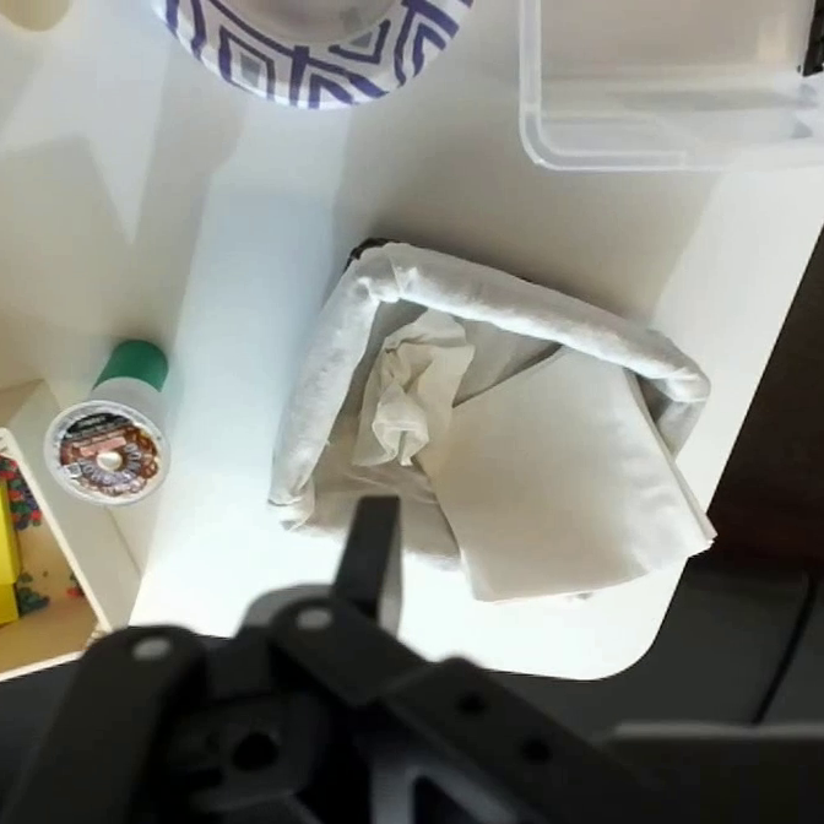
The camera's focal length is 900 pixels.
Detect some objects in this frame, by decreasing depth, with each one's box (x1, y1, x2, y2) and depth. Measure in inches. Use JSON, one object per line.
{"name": "white napkin", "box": [352, 310, 475, 467], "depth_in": 18.5}
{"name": "white napkin", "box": [418, 348, 715, 601], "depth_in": 18.4}
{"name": "white fabric basket", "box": [269, 243, 710, 568], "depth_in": 17.7}
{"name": "blue patterned paper plate", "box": [153, 0, 473, 109], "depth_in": 15.7}

